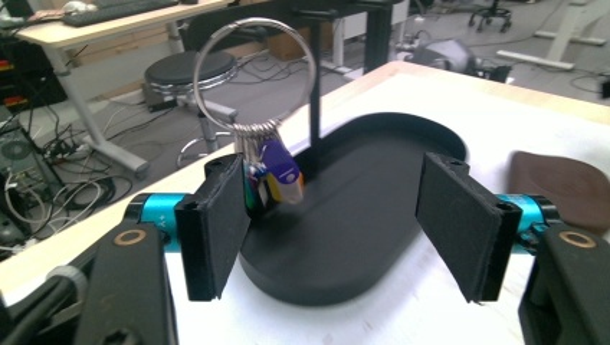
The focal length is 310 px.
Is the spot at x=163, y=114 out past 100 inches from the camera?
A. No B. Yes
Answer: A. No
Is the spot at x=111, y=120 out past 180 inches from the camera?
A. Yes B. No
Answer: B. No
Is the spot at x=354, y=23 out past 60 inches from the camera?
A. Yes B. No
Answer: A. Yes
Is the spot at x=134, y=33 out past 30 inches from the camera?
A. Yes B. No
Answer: A. Yes
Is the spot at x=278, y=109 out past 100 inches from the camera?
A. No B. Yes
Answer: A. No
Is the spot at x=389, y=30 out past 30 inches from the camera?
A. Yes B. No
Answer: A. Yes
